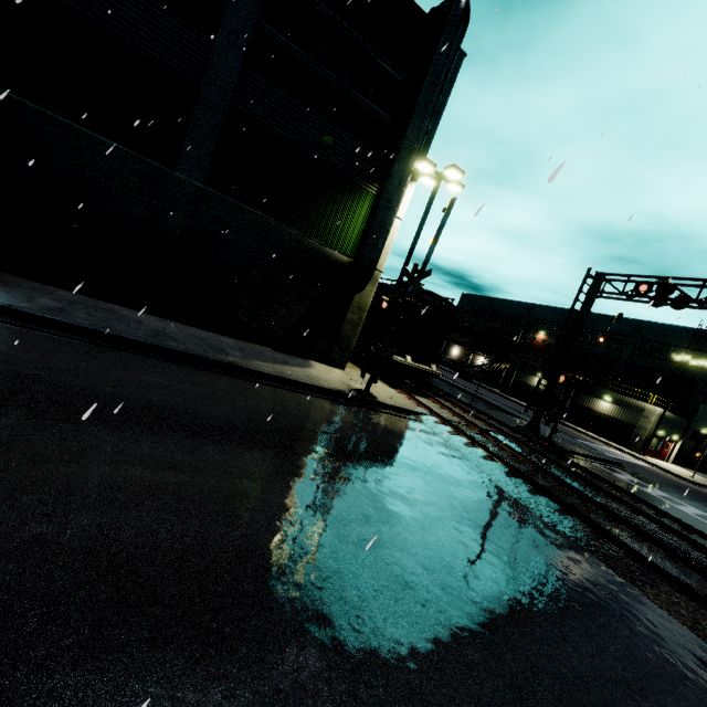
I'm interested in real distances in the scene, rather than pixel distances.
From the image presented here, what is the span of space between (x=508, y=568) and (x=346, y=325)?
1200 cm

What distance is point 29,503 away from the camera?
351cm

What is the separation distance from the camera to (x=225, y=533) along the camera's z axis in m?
4.12

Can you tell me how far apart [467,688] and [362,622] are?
110 centimetres

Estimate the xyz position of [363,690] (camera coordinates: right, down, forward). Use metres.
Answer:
(0.09, 2.82, 2.96)

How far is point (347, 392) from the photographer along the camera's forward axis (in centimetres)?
1239

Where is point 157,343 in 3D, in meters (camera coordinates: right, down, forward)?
(-5.31, -0.28, 9.58)

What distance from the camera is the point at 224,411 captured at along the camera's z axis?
7539 mm

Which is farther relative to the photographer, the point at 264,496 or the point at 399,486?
the point at 399,486

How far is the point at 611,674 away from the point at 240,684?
4445mm

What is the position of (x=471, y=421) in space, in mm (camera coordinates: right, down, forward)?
(5068, 2926, 15227)

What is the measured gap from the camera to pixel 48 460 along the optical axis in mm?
4188

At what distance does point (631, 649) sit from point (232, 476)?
605 cm

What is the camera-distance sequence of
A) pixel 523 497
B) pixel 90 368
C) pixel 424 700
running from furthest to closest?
pixel 523 497
pixel 90 368
pixel 424 700

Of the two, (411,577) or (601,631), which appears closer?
(411,577)

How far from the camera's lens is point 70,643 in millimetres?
2512

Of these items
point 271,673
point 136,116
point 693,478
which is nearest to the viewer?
point 271,673

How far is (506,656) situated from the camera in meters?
3.89

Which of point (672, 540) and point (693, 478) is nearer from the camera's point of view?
point (672, 540)

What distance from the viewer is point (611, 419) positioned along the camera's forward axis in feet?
122

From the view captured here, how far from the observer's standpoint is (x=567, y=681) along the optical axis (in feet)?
12.7

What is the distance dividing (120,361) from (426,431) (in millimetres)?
9430

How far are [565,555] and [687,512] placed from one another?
14.8 m
